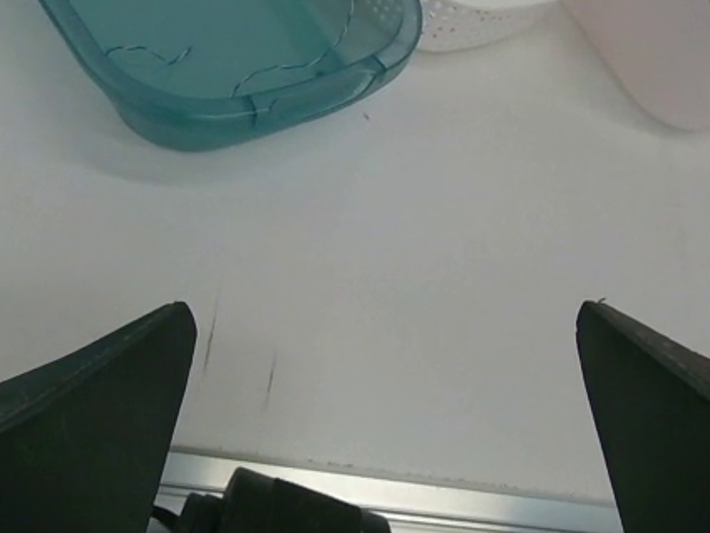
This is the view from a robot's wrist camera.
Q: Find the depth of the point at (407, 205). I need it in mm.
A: approximately 499 millimetres
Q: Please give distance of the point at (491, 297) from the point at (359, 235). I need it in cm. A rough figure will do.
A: approximately 11 centimetres
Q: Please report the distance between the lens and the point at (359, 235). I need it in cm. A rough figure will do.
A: approximately 48 centimetres
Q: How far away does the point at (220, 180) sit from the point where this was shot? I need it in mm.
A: approximately 466 millimetres
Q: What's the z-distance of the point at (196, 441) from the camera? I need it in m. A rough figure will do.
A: approximately 0.39 metres
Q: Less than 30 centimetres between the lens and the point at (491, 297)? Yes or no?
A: no
